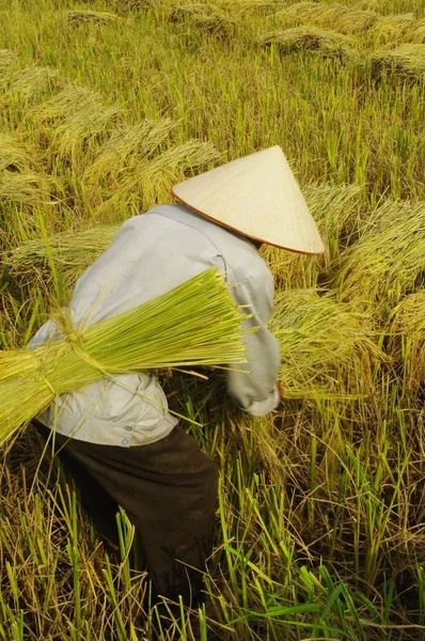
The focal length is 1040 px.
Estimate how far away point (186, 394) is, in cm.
323.4
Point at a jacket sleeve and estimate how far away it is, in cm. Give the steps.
Location: (257, 350)
Opposite edges: (255, 416), (256, 278)
Size in pixels = sqrt((256 - 255)**2 + (416 - 278)**2) = 138 px
Actual size ~ 38.3 cm
Distance from the camera = focal length * actual size / size in pixels = 1040 * 38.3 / 138 = 288.6 cm
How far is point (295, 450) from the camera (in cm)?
329.7
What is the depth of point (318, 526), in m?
3.109
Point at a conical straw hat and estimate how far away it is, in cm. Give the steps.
Location: (255, 201)
Opposite edges: (189, 178), (316, 227)
Size in pixels = sqrt((316 - 189)**2 + (227 - 178)**2) = 136 px
Actual size ~ 37.8 cm
Distance from the camera = focal length * actual size / size in pixels = 1040 * 37.8 / 136 = 289.1 cm
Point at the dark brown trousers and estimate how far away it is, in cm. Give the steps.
Location: (151, 502)
Opposite edges: (37, 421), (204, 568)
Size in pixels = sqrt((204 - 37)**2 + (568 - 421)**2) = 222 px
Actual size ~ 61.2 cm
Distance from the camera = focal length * actual size / size in pixels = 1040 * 61.2 / 222 = 286.7 cm
